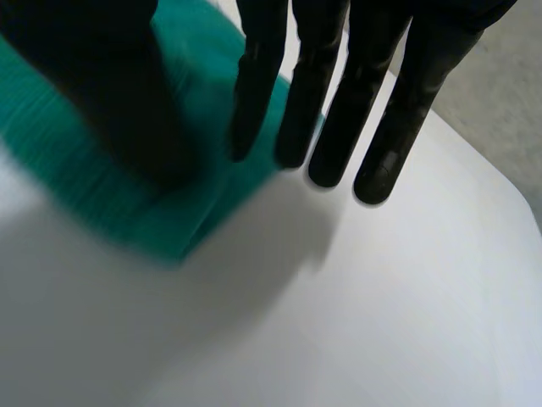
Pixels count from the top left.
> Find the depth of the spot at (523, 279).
12.2 inches
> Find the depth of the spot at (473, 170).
17.9 inches
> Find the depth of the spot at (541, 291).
12.5 inches
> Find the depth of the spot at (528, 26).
18.3 inches
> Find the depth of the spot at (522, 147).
20.8 inches
